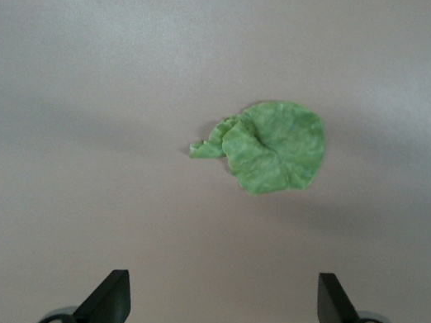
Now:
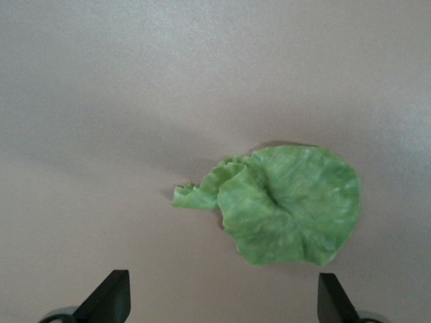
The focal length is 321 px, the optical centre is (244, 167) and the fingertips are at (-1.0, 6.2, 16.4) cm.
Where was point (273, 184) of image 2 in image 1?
[261, 132]
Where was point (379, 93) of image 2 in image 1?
[327, 59]
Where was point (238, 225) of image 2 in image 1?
[239, 166]
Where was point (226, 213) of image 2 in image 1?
[230, 156]
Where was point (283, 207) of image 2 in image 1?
[270, 148]
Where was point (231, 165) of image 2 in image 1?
[229, 122]
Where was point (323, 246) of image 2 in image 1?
[302, 174]
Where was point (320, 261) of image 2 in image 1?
[302, 186]
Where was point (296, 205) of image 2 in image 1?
[279, 145]
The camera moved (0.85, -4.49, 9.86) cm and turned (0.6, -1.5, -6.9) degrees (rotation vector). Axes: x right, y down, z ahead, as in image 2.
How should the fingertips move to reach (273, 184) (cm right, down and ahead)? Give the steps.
In image 1: (261, 132)
Lens distortion: small
Without the rotation = (261, 132) rotated by (-0.6, 1.5, 6.9) degrees = (273, 138)
Shift in y = 138 - 184 = -46 px
Pixels from centre = 138 - 167 = -29 px
Depth = (focal length * move down - pixels from centre * move ahead) / shift = (321 * (-4.49) - (-29) * 9.86) / (-46) = (-1441.29 - (-285.94)) / (-46) = -1155.35 / (-46) = 25.1 cm
Right of the camera = (x - centre x) * depth / focal length = (273 - 244) * 25.1 / 321 = 2.3 cm
Down from the camera = (y - centre y) * depth / focal length = (184 - 167) * 25.1 / 321 = 1.3 cm
From the fingertips = (right, down, depth) - fingertips = (2.3, 1.3, 25.1) - (-1.0, 6.2, 16.4) = (3.3, -4.9, 8.7) cm
Would closing now pinch that exact spot? no
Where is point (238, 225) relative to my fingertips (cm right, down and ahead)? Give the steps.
In image 1: (239, 166)
Lens distortion: small
Without the rotation = (239, 166) rotated by (-0.6, 1.5, 6.9) degrees = (247, 169)
Shift in y = 169 - 225 = -56 px
Pixels from centre = 169 - 167 = 2 px
Depth = (focal length * move down - pixels from centre * move ahead) / shift = (321 * (-4.49) - 2 * 9.86) / (-56) = (-1441.29 - 19.72) / (-56) = -1461.01 / (-56) = 26.1 cm
Right of the camera = (x - centre x) * depth / focal length = (238 - 244) * 26.1 / 321 = -0.5 cm
Down from the camera = (y - centre y) * depth / focal length = (225 - 167) * 26.1 / 321 = 4.7 cm
From the fingertips = (right, down, depth) - fingertips = (-0.5, 4.7, 26.1) - (-1.0, 6.2, 16.4) = (0.5, -1.5, 9.7) cm
Would closing now pinch that exact spot? no
